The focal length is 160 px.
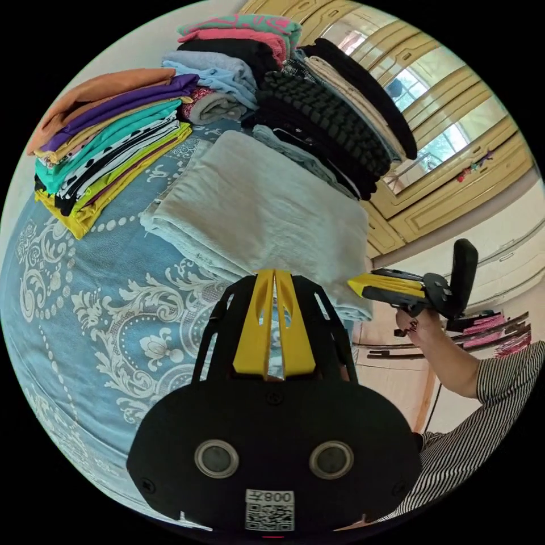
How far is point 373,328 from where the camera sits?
1.338 metres

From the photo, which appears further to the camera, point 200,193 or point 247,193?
point 247,193

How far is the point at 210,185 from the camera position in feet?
0.764

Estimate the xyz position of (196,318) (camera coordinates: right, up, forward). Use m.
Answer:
(-0.120, -0.061, 0.222)

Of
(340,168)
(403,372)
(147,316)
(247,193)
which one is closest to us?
(147,316)

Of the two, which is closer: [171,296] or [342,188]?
[171,296]

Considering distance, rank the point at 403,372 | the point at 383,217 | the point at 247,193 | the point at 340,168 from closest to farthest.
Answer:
the point at 247,193 → the point at 340,168 → the point at 383,217 → the point at 403,372

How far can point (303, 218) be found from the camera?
0.314 m

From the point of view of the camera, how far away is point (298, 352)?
2.70 inches

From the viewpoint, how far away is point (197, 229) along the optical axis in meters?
0.201

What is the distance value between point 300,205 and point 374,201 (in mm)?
1032

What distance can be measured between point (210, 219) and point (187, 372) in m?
0.232

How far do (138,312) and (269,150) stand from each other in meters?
0.409

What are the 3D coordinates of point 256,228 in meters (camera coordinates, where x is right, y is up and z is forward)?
(-0.031, 0.085, 0.262)

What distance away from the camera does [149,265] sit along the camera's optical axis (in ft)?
0.684

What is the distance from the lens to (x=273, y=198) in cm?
29.3

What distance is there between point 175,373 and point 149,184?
14.17 inches

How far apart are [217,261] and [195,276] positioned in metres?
0.050

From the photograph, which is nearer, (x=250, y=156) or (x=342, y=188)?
(x=250, y=156)

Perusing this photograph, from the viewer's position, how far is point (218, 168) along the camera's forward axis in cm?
24.7

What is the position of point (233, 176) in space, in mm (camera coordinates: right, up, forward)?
(-79, 190, 259)

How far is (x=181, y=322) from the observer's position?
210mm

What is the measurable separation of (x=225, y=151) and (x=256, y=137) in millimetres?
261
